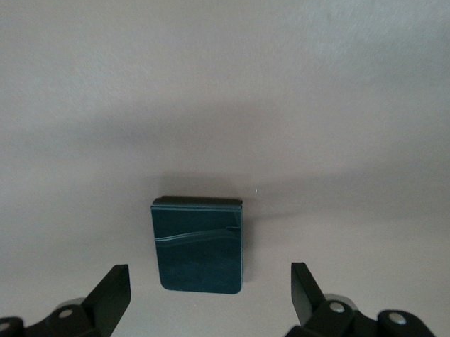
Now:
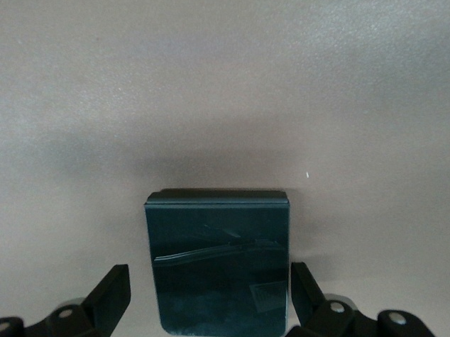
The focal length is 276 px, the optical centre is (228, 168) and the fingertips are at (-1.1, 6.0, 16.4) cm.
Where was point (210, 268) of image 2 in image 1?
[193, 248]
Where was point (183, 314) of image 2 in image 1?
[175, 277]
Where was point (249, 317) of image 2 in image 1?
[218, 279]
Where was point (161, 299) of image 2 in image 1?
[161, 266]
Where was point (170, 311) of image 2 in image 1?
[167, 274]
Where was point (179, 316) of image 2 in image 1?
[172, 278]
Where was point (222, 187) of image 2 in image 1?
[201, 196]
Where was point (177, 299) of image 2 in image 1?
[171, 267]
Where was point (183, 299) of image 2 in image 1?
[175, 267]
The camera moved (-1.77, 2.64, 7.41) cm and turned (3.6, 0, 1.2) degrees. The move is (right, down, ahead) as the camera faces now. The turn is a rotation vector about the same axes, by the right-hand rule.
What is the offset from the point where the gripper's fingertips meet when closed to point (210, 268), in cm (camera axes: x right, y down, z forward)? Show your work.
In image 1: (193, 248)
Lens distortion: small
Corrected for the turn = (193, 248) rotated by (-3.6, 0, -1.2) degrees = (194, 268)
Disparity in x = 194 - 210 = -16 px
Pixels from centre = 194 - 228 = -34 px
Depth = (focal length * move right - pixels from centre * move ahead) / disparity = (276 * (-1.77) - (-34) * 7.41) / (-16) = (-488.52 - (-251.94)) / (-16) = -236.58 / (-16) = 14.8 cm
Right of the camera = (x - centre x) * depth / focal length = (210 - 228) * 14.8 / 276 = -1.0 cm
Down from the camera = (y - centre y) * depth / focal length = (268 - 168) * 14.8 / 276 = 5.4 cm
From the fingertips = (right, down, depth) - fingertips = (-1.0, 5.4, 14.8) - (-1.1, 6.0, 16.4) = (0.1, -0.6, -1.6) cm
Would closing now pinch that exact spot? yes
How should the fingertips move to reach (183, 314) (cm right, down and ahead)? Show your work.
In image 1: (175, 277)
Lens distortion: small, but the point shifts too little to triangulate reliably
Depth by eye ~ 14.8 cm
Right of the camera = (x - centre x) * depth / focal length = (183 - 228) * 14.8 / 276 = -2.4 cm
Down from the camera = (y - centre y) * depth / focal length = (314 - 168) * 14.8 / 276 = 7.8 cm
From the fingertips = (right, down, depth) - fingertips = (-2.4, 7.8, 14.8) - (-1.1, 6.0, 16.4) = (-1.3, 1.8, -1.6) cm
Would closing now pinch that exact spot? maybe
